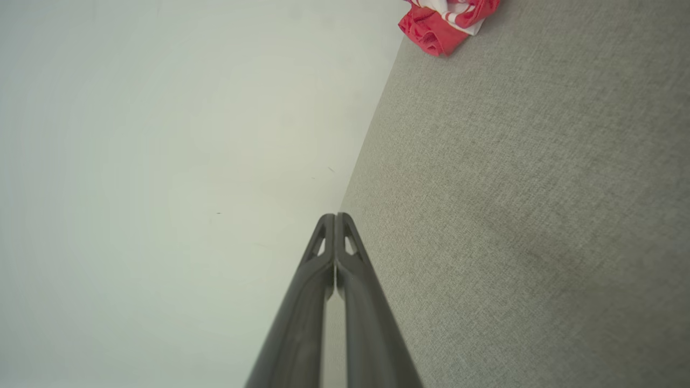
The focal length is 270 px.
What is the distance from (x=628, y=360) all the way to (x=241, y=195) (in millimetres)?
603

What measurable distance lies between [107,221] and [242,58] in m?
0.44

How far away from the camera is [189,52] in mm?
465

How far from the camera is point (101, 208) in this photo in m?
0.54

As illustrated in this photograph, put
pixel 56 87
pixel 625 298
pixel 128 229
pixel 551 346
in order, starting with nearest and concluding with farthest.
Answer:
pixel 625 298, pixel 551 346, pixel 56 87, pixel 128 229

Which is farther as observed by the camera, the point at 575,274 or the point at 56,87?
the point at 56,87

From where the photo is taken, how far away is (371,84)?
0.57 meters

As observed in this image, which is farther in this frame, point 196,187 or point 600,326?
point 196,187

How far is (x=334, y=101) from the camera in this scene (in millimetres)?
572

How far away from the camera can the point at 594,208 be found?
121 millimetres

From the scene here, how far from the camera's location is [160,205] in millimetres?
557

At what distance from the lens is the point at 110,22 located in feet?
1.38

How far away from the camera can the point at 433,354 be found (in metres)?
0.19

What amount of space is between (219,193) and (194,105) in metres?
0.18

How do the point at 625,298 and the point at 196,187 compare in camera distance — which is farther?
the point at 196,187

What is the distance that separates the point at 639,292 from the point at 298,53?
591mm

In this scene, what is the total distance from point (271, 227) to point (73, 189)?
0.39 m

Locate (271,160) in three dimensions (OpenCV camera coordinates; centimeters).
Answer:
(-16.0, -11.9, 58.2)

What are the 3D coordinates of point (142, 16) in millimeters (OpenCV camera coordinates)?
(-343, -335, 429)

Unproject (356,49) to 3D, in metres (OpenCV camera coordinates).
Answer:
(0.024, -0.339, 0.542)

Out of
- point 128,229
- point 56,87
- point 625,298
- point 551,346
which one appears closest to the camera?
point 625,298

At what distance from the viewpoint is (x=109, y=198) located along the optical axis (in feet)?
1.75

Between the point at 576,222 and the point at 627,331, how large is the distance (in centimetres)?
5.1
